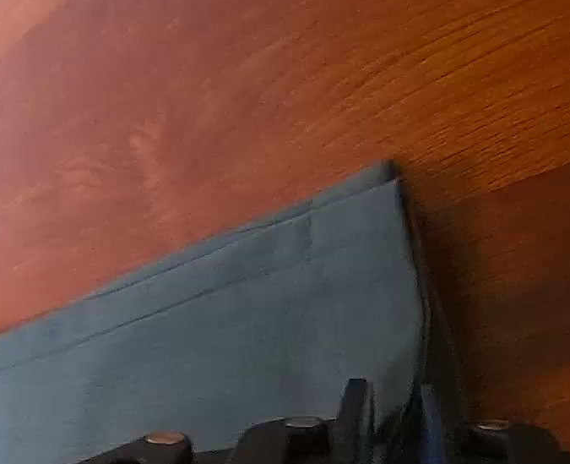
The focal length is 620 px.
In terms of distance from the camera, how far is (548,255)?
6.67 inches

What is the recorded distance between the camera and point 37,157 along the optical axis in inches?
14.13

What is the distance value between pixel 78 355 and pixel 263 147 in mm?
136

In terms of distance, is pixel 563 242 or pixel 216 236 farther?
pixel 216 236

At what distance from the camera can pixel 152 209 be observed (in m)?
0.280

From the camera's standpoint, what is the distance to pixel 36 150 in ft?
1.189

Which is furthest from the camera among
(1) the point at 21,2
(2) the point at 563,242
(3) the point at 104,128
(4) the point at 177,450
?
(1) the point at 21,2

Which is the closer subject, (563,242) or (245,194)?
(563,242)

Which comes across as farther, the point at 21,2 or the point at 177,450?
the point at 21,2

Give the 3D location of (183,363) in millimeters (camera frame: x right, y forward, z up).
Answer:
(-42, 244, -52)

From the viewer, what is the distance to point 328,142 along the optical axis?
0.233 meters

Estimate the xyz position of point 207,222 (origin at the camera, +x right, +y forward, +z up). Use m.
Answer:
(-0.032, 0.257, 0.004)

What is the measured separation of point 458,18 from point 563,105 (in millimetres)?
57

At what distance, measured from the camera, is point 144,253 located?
27.5 centimetres

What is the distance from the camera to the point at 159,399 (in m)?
0.248

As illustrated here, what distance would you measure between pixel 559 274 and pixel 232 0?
20.9 cm

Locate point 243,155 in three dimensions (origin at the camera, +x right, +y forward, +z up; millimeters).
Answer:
(-17, 256, 32)

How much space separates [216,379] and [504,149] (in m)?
0.134

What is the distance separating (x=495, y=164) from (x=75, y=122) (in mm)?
248

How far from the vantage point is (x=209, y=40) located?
293mm

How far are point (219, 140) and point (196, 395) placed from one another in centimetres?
10.7

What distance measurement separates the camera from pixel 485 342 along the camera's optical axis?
0.568 feet

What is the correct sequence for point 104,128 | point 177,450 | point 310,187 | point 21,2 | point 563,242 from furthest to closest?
point 21,2, point 104,128, point 310,187, point 563,242, point 177,450
